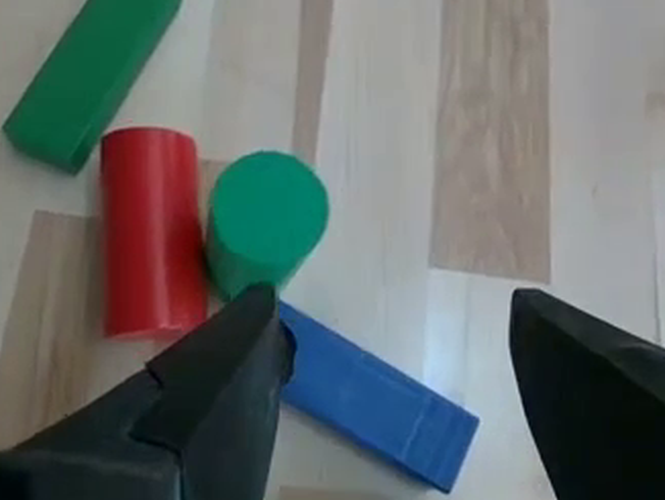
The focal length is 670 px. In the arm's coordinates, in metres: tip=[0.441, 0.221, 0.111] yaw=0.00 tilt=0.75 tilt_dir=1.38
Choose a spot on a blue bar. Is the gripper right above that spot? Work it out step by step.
Blue bar: pixel (370, 396)
Spot straight below the gripper: (320, 377)
Error right in the picture ≈ 0.015 m
Error up in the picture ≈ -0.006 m
Picture right, in the arm's axes = (cos(yaw), sin(yaw)) = (cos(0.00), sin(0.00)) = (1.000, 0.000)
Picture up, in the arm's axes = (-sin(yaw), cos(yaw)) = (0.000, 1.000)
Move = error right × picture right + error up × picture up = 0.015 × (1.000, 0.000) + (-0.006) × (0.000, 1.000) = (0.015, -0.006) m
Target = tip + move = (0.441, 0.221) + (0.015, -0.006) = (0.456, 0.215) m
Length of the move = √(0.015² + (-0.006)²) = 0.016 m
Lined up (within 0.02 m)? 0.016 < 0.02, so yes
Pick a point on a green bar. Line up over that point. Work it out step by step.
Green bar: pixel (94, 60)
Spot straight below the gripper: (320, 377)
Error right in the picture ≈ -0.076 m
Error up in the picture ≈ 0.096 m
Picture right, in the arm's axes = (cos(yaw), sin(yaw)) = (cos(0.00), sin(0.00)) = (1.000, 0.000)
Picture up, in the arm's axes = (-sin(yaw), cos(yaw)) = (0.000, 1.000)
Move = error right × picture right + error up × picture up = -0.076 × (1.000, 0.000) + 0.096 × (0.000, 1.000) = (-0.076, 0.096) m
Target = tip + move = (0.441, 0.221) + (-0.076, 0.096) = (0.365, 0.317) m
Length of the move = √((-0.076)² + 0.096²) = 0.122 m
Lined up before moving (within 0.02 m)? 0.122 ≥ 0.02, so no
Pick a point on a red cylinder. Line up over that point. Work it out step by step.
Red cylinder: pixel (149, 227)
Spot straight below the gripper: (320, 377)
Error right in the picture ≈ -0.052 m
Error up in the picture ≈ 0.038 m
Picture right, in the arm's axes = (cos(yaw), sin(yaw)) = (cos(0.00), sin(0.00)) = (1.000, 0.000)
Picture up, in the arm's axes = (-sin(yaw), cos(yaw)) = (0.000, 1.000)
Move = error right × picture right + error up × picture up = -0.052 × (1.000, 0.000) + 0.038 × (0.000, 1.000) = (-0.052, 0.038) m
Target = tip + move = (0.441, 0.221) + (-0.052, 0.038) = (0.389, 0.259) m
Length of the move = √((-0.052)² + 0.038²) = 0.064 m
Lined up before moving (within 0.02 m)? 0.064 ≥ 0.02, so no
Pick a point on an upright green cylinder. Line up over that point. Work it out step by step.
Upright green cylinder: pixel (268, 217)
Spot straight below the gripper: (320, 377)
Error right in the picture ≈ -0.020 m
Error up in the picture ≈ 0.032 m
Picture right, in the arm's axes = (cos(yaw), sin(yaw)) = (cos(0.00), sin(0.00)) = (1.000, 0.000)
Picture up, in the arm's axes = (-sin(yaw), cos(yaw)) = (0.000, 1.000)
Move = error right × picture right + error up × picture up = -0.020 × (1.000, 0.000) + 0.032 × (0.000, 1.000) = (-0.020, 0.032) m
Target = tip + move = (0.441, 0.221) + (-0.020, 0.032) = (0.421, 0.253) m
Length of the move = √((-0.020)² + 0.032²) = 0.038 m
Lined up before moving (within 0.02 m)? 0.038 ≥ 0.02, so no
